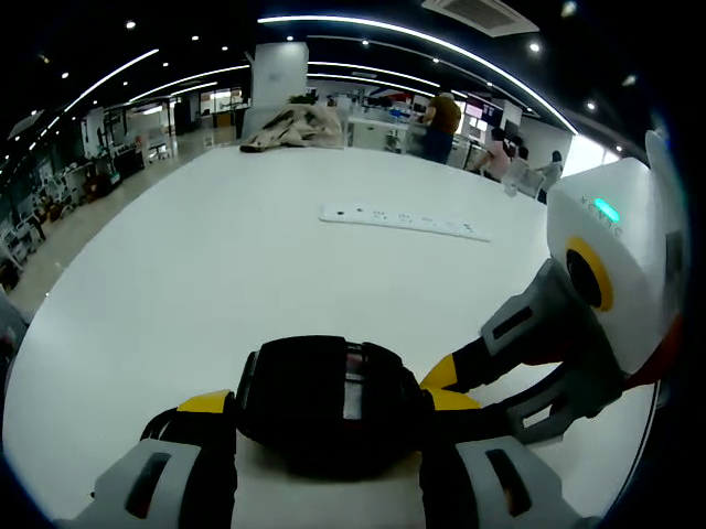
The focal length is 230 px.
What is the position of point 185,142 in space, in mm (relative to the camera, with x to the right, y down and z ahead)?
(-3486, -3113, 3811)

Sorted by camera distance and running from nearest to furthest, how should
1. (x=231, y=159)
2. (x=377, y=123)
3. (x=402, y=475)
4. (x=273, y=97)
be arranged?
(x=402, y=475), (x=231, y=159), (x=377, y=123), (x=273, y=97)

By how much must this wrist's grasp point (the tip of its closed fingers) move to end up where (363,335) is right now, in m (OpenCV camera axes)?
(0.017, -0.011, 0.075)

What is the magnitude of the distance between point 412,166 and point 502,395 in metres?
0.702

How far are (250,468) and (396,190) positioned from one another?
1.671 feet

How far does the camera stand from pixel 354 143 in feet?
8.916

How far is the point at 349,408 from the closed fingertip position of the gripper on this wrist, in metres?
0.052

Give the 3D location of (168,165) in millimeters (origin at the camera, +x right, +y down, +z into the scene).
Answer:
(-3100, -2061, 3041)

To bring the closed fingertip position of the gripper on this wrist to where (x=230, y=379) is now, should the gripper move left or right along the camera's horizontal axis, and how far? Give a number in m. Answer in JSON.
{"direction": "left", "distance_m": 0.084}

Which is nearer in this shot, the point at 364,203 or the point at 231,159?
the point at 364,203

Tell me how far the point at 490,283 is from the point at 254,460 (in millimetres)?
317

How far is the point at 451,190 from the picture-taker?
1.798 ft

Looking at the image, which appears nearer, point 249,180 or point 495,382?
point 495,382

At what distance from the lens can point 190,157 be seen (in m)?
3.334

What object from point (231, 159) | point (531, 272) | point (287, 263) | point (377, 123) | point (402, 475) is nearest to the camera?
point (402, 475)

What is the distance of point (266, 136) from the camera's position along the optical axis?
2.344 ft

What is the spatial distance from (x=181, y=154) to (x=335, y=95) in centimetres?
387.9

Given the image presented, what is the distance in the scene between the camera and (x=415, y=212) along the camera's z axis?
391 mm

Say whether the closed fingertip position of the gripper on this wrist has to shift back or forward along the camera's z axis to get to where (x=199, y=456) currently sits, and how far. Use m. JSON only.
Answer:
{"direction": "back", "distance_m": 0.068}

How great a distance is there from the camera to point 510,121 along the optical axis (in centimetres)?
243.1

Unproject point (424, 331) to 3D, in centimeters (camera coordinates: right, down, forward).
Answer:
(7.8, 4.7, 20.0)

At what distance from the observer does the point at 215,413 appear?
0.232 feet

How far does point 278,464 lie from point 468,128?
4.000 meters

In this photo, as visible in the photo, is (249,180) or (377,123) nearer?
(249,180)

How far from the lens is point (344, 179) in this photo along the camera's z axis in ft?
1.570

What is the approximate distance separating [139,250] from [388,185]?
49.0cm

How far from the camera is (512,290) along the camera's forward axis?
0.259 metres
